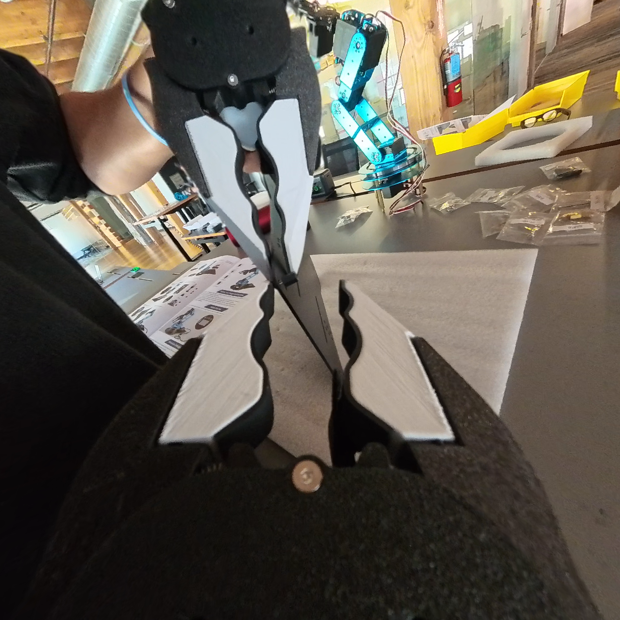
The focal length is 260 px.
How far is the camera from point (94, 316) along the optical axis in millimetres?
203

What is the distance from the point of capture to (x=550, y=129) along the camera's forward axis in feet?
1.50

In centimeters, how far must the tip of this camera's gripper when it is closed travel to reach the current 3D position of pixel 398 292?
17.4

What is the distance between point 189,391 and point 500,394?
193 millimetres

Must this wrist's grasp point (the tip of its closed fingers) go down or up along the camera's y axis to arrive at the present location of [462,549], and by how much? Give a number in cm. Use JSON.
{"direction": "down", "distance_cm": 5.4}

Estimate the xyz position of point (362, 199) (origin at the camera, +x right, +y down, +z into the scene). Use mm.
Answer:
(121, -255, 601)

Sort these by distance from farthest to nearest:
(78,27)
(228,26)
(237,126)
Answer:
(78,27) > (237,126) > (228,26)

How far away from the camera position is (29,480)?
11.6 cm

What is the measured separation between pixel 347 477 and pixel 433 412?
0.03 meters

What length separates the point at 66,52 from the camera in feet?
11.49

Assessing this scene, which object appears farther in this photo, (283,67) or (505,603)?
(283,67)

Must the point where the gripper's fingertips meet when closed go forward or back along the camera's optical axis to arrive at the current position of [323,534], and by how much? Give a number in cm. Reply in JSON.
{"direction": "back", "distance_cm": 10.8}

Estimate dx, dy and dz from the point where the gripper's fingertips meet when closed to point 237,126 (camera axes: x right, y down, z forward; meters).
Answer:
(-0.046, -0.103, 0.016)

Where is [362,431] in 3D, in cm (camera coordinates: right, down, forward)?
(1.4, 3.3, 7.1)

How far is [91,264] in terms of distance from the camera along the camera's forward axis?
16.095 ft

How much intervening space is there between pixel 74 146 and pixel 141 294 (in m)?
2.16

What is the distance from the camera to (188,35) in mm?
132

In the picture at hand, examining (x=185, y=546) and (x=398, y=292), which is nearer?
(x=185, y=546)

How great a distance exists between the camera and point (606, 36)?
4.68 m

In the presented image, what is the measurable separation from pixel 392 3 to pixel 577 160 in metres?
2.52

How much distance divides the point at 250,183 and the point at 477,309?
15.626 ft

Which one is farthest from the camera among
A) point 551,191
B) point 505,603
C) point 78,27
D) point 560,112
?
point 78,27

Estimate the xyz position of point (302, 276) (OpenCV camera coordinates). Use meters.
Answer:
(-0.007, -0.029, 0.229)

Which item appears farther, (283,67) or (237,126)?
(237,126)

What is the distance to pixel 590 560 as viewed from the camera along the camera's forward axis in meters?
0.11

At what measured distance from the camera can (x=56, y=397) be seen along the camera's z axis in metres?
0.14

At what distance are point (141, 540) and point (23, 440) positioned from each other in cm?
13.3
